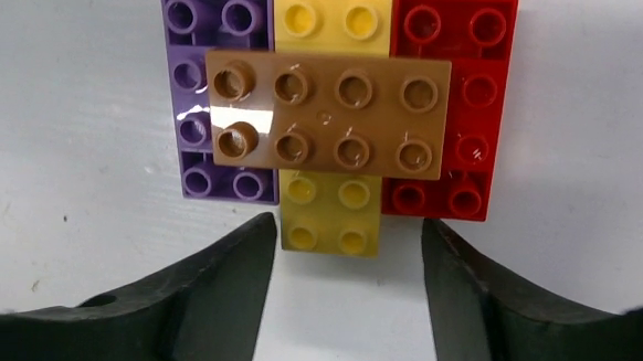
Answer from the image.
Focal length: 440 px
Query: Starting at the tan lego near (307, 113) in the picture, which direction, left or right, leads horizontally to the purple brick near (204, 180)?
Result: Left.
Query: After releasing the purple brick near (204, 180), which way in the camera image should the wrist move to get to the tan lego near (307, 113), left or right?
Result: Right.
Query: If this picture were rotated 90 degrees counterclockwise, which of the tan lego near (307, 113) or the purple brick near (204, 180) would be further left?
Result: The tan lego.
